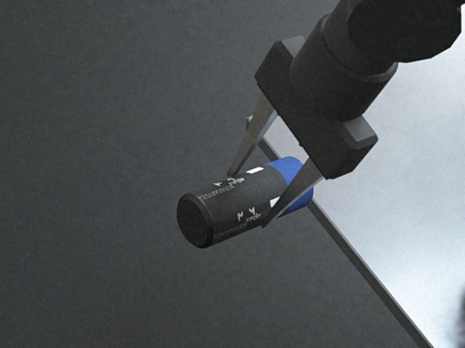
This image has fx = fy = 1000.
Operator: How far apart, point to point, are pixel column 372, row 121 and the can at column 237, row 203? In mm, please.
Robot: 352 millimetres.
Operator: Estimate the depth separation of pixel column 62, row 347 relative to the can at column 237, row 203. In mm, please.
Robot: 905 millimetres.
Operator: Checking: how far is pixel column 232, row 204 from my camera right now? In mm, please.
Robot: 911 millimetres.
